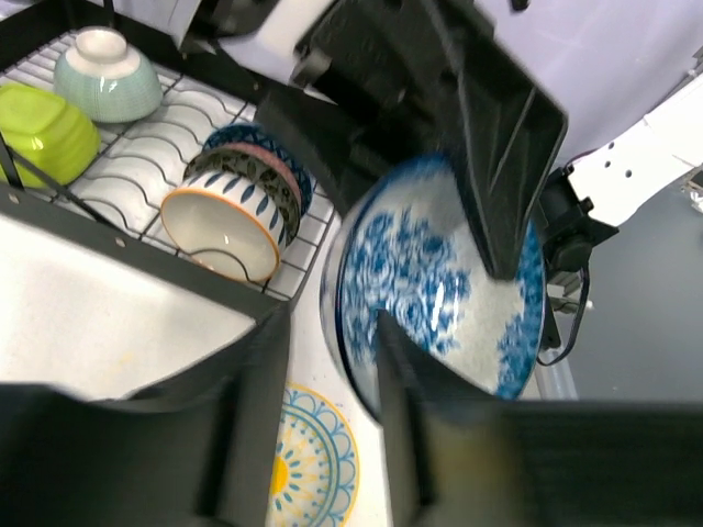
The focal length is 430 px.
Operator: With respect to the gripper, is the blue-and-white floral bowl at column 411, row 264 located on the left or on the right?
Robot: Right, that's it.
Operator: Left/right offset of the lime-green container at column 42, row 126 with respect to the end effector? Give it in mm. Roughly is fine.
Robot: Close to 277 millimeters left.
Operator: Quick check: fingertips to the blue-and-white floral bowl at column 411, row 264, along the approach axis, how far? Give it in mm. Roughly is fine.
Robot: Estimated 33 millimeters.
Operator: How far away does the lime-green container at column 42, row 126 sit from the point where this was shot? Give it in mm. Roughly is fine.
Robot: The lime-green container at column 42, row 126 sits about 385 millimeters away.
